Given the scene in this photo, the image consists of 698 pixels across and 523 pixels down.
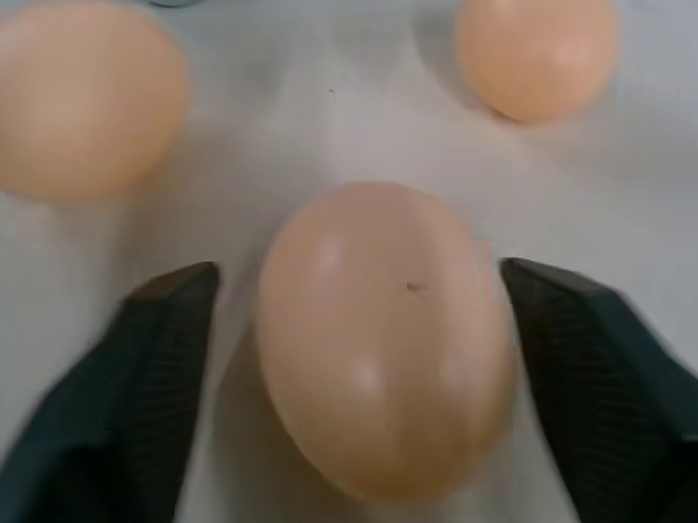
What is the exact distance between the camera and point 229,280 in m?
0.109

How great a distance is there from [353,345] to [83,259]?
2.70 inches

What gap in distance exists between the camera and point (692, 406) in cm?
6.2

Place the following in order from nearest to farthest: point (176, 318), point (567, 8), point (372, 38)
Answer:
point (176, 318) → point (567, 8) → point (372, 38)

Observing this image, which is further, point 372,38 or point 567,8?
point 372,38

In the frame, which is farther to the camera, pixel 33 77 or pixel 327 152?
pixel 327 152

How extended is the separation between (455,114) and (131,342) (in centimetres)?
10.9

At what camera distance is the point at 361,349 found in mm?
73

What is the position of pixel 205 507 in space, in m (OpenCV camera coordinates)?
(-0.023, 0.039, 0.083)

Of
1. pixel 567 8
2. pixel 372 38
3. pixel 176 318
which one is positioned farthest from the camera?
pixel 372 38

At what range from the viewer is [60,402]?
0.062m

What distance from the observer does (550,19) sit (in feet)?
0.378

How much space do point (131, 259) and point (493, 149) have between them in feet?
0.311

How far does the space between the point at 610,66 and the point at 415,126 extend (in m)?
0.049

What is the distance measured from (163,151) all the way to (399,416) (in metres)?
0.073

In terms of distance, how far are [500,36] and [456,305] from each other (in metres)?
0.075

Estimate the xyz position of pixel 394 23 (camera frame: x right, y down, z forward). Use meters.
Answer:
(0.015, -0.076, 0.164)

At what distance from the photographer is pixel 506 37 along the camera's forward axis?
0.390 feet

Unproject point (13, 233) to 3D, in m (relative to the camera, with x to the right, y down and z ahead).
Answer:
(-0.074, -0.006, 0.112)

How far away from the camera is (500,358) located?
0.079 m

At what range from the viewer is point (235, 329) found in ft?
0.327

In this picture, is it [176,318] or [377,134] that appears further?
[377,134]

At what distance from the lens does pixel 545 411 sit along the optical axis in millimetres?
84
